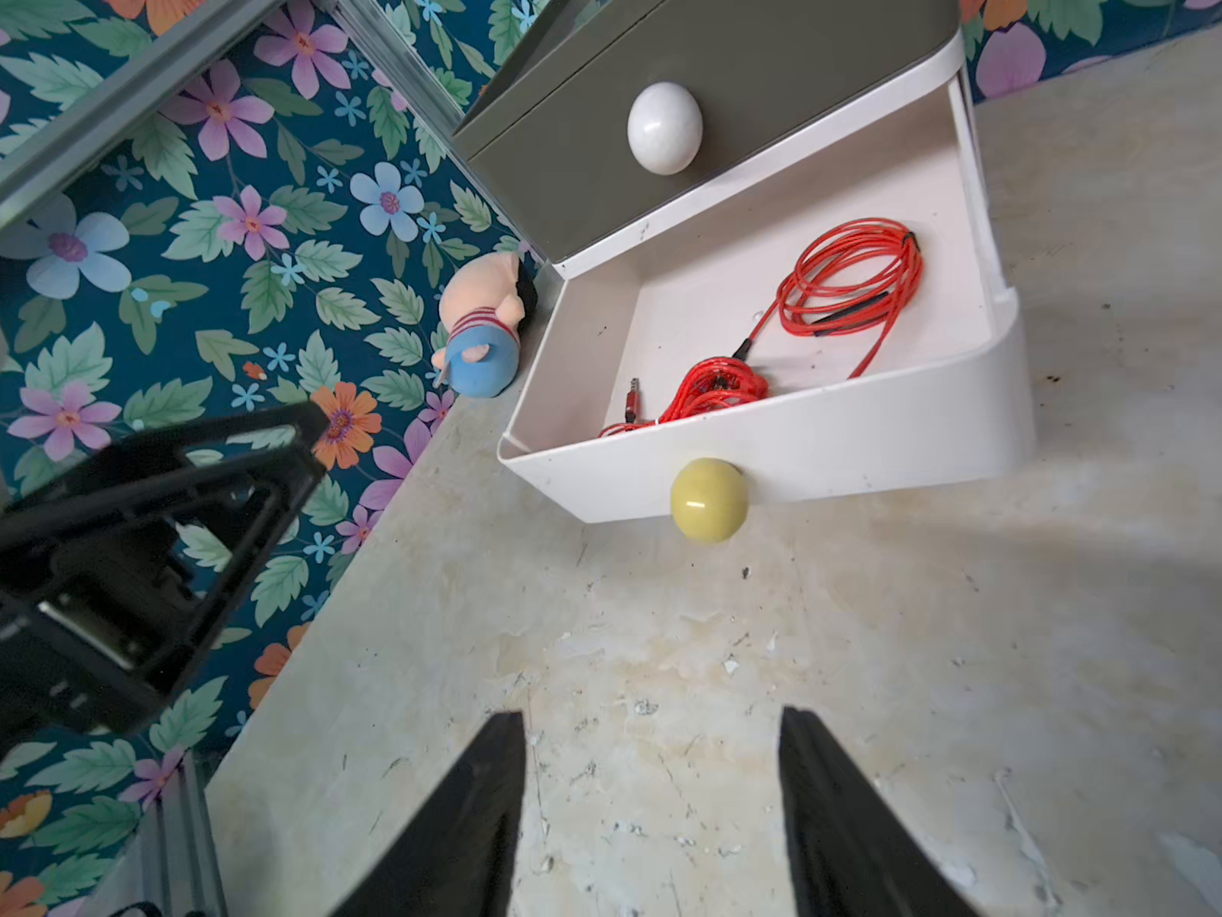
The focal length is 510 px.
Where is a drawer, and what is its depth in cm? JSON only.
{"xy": [767, 62], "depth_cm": 18.2}
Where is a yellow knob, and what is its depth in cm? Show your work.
Pixel: (712, 491)
Endpoints: (671, 500), (748, 500)
Size in the image = 748 - 671 = 77 px
Actual size: about 2.7 cm
Depth = focal length * actual size / size in the image = 510 * 2.7 / 77 = 17.9 cm
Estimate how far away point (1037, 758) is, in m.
0.177
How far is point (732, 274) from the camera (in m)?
0.285
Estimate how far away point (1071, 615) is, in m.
0.191
